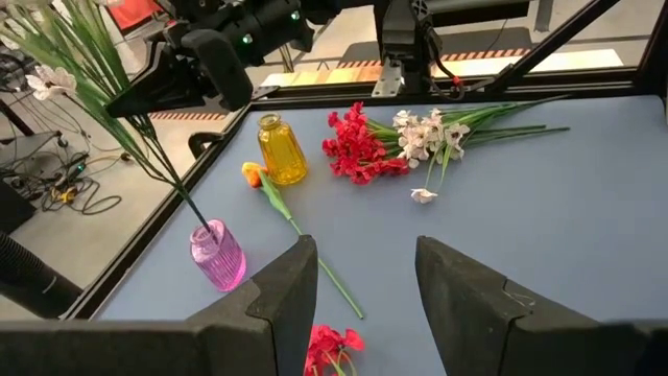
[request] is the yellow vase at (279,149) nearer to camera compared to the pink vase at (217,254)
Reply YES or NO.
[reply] NO
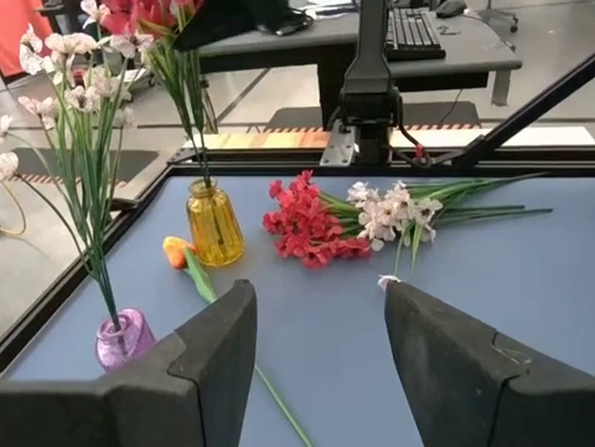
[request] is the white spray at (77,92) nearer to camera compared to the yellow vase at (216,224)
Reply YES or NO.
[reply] YES
